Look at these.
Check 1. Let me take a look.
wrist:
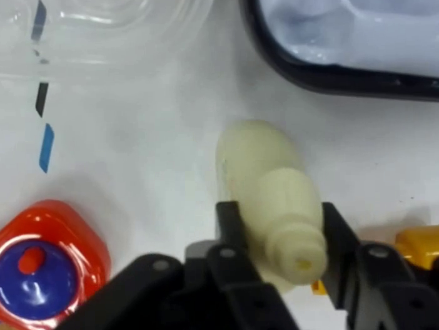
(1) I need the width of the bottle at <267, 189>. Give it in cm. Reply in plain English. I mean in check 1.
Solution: Looks like 2.7 centimetres.
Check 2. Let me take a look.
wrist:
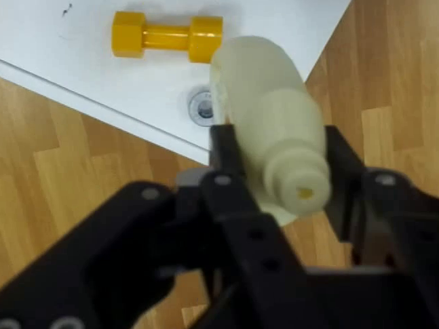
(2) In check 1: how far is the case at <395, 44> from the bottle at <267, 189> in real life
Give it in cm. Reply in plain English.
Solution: Estimated: 6.4 centimetres.
